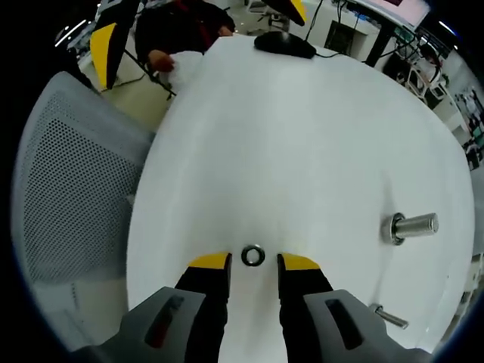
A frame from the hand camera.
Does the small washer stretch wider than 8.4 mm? Yes.
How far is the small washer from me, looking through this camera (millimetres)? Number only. 122
